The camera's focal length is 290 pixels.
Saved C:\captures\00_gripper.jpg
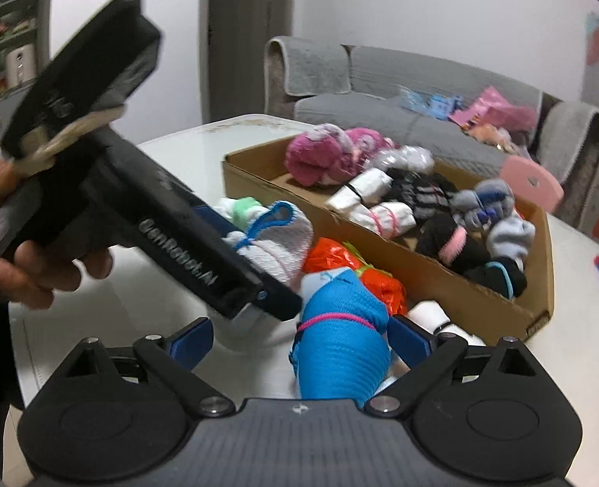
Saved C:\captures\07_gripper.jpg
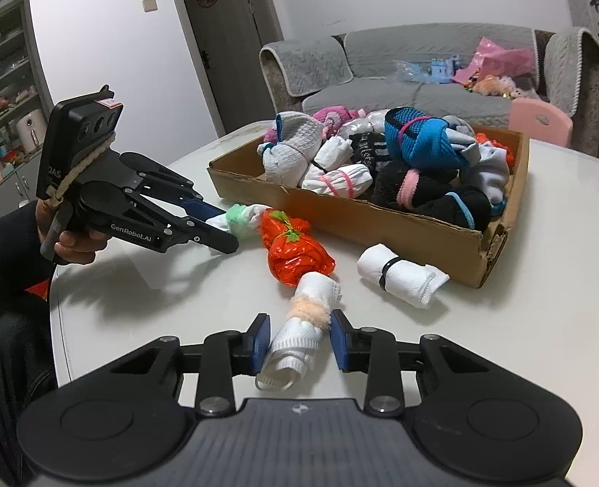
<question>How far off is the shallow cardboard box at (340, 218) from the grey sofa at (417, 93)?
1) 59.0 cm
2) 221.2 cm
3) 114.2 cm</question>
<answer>3</answer>
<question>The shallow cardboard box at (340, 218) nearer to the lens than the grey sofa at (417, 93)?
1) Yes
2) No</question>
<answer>1</answer>
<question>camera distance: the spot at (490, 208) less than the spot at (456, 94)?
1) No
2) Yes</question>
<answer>2</answer>
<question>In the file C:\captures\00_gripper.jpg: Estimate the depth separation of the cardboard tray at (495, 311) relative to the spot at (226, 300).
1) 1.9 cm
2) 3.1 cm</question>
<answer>2</answer>
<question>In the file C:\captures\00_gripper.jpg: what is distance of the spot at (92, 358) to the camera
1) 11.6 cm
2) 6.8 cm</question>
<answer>2</answer>
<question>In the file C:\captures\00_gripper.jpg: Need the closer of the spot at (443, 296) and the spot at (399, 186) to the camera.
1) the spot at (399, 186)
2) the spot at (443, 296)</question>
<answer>2</answer>
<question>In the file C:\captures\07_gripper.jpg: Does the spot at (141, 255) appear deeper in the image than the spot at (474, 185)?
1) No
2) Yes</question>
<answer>2</answer>
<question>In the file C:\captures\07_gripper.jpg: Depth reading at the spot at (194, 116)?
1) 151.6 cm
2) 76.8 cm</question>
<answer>1</answer>
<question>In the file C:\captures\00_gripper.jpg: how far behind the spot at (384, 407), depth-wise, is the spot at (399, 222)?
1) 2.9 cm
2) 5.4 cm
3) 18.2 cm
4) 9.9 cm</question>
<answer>3</answer>
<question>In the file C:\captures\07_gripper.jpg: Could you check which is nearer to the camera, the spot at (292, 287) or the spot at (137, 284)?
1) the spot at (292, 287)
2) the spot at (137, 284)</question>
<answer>1</answer>
